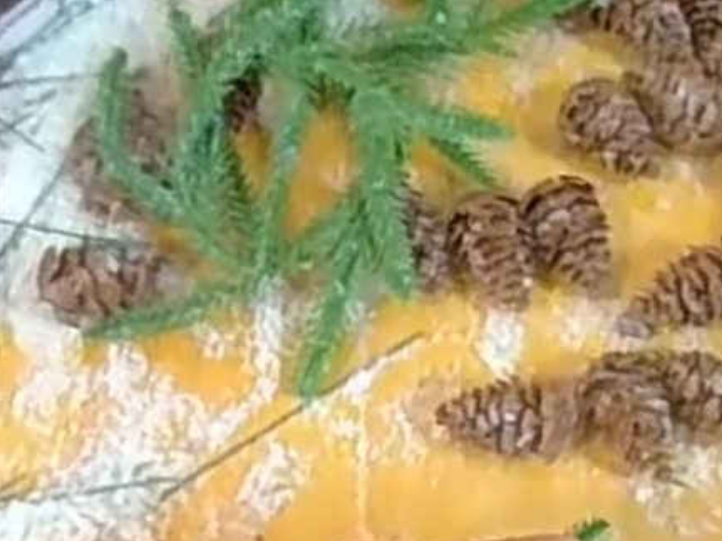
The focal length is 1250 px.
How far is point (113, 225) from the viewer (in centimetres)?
37.4

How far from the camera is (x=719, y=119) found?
36.1 centimetres

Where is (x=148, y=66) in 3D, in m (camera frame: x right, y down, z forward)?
(-0.066, -0.064, 0.403)

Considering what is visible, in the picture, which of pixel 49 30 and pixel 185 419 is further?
pixel 49 30

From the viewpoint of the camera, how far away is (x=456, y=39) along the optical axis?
0.372m

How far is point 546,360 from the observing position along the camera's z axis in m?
0.349

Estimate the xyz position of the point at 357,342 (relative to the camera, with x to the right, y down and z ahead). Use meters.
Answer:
(-0.001, 0.020, 0.355)

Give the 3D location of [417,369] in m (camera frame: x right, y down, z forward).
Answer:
(0.016, 0.028, 0.352)

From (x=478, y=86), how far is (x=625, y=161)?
55 millimetres

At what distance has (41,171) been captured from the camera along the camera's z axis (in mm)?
384

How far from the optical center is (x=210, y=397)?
35.4 cm

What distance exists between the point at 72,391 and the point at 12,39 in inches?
4.72

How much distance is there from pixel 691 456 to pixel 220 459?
0.128m

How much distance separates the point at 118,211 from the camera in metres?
0.372

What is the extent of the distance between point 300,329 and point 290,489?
0.153 feet

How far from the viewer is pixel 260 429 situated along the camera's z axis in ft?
1.145

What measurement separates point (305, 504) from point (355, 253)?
6.9 centimetres

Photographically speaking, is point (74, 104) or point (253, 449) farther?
point (74, 104)

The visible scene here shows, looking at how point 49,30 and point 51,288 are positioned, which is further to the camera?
point 49,30

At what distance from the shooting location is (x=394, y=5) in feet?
1.324

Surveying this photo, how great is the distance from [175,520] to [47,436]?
44 mm
